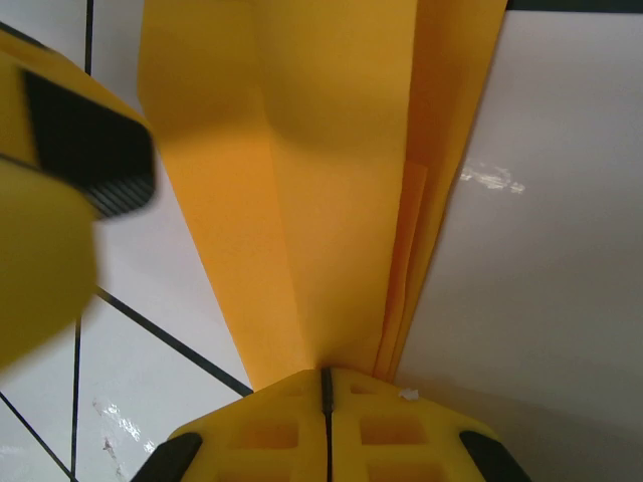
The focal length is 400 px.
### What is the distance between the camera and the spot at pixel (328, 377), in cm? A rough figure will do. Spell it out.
Eight centimetres.

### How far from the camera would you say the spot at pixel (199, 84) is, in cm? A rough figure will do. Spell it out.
Ten centimetres.

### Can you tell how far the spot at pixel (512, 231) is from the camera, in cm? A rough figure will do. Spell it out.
Seven centimetres.

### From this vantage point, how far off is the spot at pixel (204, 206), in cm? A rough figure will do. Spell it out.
Eleven centimetres.

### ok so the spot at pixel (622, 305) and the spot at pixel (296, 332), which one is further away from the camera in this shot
The spot at pixel (296, 332).

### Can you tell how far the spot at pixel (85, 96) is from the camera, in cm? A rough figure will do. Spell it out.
Six centimetres.

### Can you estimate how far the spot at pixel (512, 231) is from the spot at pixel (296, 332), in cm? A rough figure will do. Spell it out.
Five centimetres.

